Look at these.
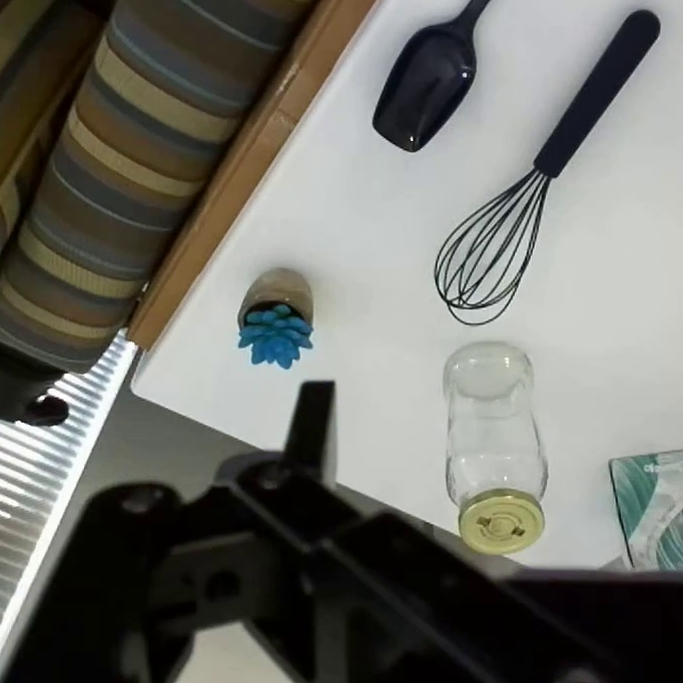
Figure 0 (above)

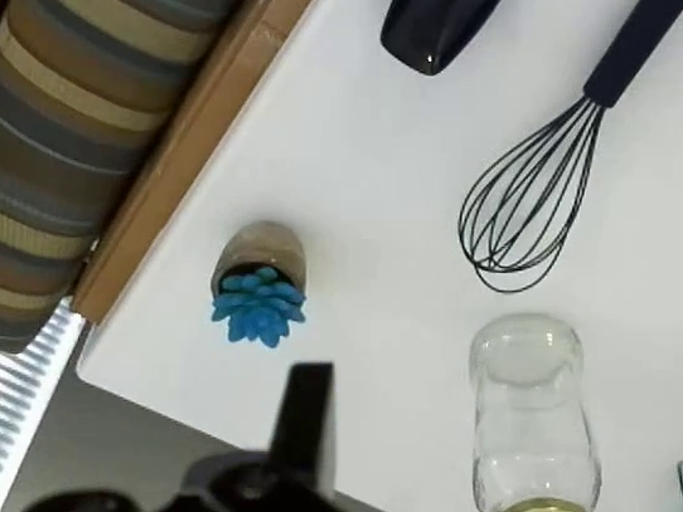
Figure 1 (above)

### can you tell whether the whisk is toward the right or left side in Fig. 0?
right

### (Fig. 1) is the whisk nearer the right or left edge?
right

